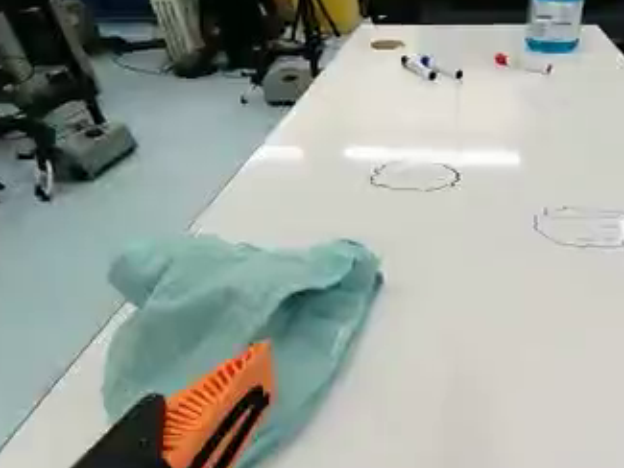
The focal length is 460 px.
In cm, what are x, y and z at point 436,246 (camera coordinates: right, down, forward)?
(11.4, 1.1, 41.8)

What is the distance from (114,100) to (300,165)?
126.94 inches

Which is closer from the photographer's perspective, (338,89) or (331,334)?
(331,334)

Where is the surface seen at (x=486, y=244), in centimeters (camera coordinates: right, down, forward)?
(16.1, 0.9, 40.7)

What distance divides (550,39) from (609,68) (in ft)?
0.476

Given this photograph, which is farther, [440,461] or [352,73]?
[352,73]

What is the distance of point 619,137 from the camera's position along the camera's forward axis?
21.41 inches

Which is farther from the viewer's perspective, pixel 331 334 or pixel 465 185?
pixel 465 185

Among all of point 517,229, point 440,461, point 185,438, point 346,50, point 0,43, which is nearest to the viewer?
point 185,438

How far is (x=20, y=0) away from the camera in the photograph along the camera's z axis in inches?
101.62

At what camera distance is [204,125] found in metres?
2.931

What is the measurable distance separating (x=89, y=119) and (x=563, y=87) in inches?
104.79

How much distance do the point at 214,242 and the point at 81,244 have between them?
1.861 meters

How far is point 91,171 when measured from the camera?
2480 mm

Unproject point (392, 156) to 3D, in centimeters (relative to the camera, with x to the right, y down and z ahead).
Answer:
(10.2, -10.0, 58.6)

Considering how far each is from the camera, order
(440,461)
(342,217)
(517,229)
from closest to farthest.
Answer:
1. (440,461)
2. (517,229)
3. (342,217)

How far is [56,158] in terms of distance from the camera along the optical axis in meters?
2.441

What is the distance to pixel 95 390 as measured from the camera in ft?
1.078

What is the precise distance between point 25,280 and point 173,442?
2.001 metres

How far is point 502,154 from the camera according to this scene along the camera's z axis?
55.1cm

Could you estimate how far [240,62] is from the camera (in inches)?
148.98

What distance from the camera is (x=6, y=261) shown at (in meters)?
2.041

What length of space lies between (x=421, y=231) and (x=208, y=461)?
0.332m
